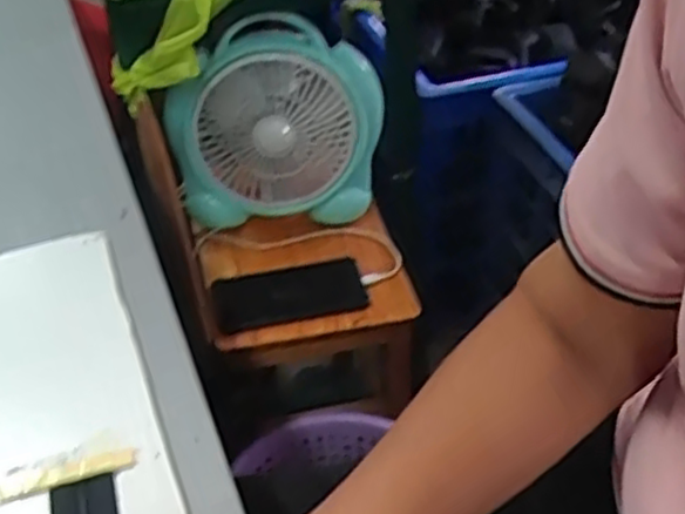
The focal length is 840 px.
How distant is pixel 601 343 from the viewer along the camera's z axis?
15.64 inches

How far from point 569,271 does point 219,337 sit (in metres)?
0.554

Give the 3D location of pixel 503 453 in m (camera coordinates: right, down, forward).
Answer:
(0.075, 0.092, 0.397)

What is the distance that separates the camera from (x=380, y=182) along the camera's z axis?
1021mm

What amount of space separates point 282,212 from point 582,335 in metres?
0.625

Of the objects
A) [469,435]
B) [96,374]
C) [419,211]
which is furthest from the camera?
[419,211]

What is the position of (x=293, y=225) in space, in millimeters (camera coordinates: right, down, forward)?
(-57, -37, 983)

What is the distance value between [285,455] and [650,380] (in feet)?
1.926

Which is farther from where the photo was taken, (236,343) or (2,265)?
(236,343)

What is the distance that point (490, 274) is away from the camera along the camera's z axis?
122.7 cm

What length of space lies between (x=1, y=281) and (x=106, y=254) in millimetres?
66

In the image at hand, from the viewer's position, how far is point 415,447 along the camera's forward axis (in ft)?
1.244

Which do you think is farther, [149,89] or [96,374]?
[149,89]

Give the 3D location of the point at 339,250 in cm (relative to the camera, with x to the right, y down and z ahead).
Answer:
(-0.4, -0.7, 96.8)

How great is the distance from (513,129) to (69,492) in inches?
37.11

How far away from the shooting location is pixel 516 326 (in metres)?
0.402

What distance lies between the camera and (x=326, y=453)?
98.3 cm

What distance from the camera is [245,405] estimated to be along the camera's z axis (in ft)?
3.136

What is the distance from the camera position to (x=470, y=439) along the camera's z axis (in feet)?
1.267

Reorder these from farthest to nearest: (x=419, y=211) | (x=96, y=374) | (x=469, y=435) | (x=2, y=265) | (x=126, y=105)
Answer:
1. (x=419, y=211)
2. (x=126, y=105)
3. (x=96, y=374)
4. (x=2, y=265)
5. (x=469, y=435)

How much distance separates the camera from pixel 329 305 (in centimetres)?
94.3

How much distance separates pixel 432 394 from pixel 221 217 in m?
0.632

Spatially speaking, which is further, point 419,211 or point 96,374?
point 419,211
